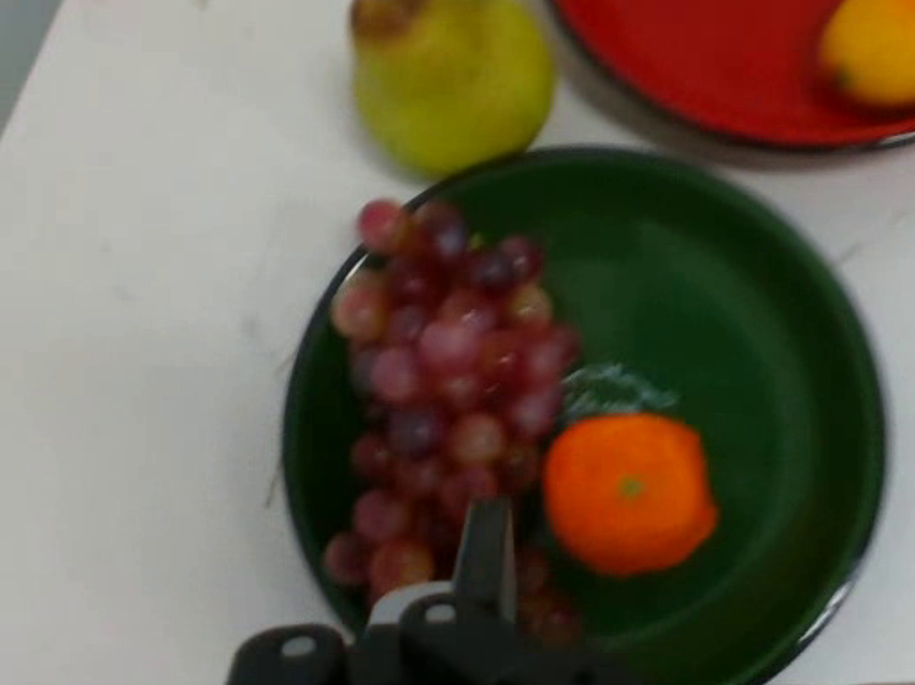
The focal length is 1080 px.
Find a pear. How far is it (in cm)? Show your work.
Location: (448, 72)
Edge pixels: (353, 76), (555, 76)
Size in the image = 555 - 353 = 202 px
Physical size ≈ 7.7 cm
Distance from the camera = focal length * physical size / size in the image = 1080 * 7.7 / 202 = 41.2 cm
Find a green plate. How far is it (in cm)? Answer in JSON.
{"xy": [769, 358], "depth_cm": 40.8}
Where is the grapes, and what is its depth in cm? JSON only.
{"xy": [444, 394], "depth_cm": 37.5}
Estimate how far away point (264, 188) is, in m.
0.466
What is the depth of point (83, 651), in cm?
43.6
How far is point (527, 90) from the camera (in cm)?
40.6
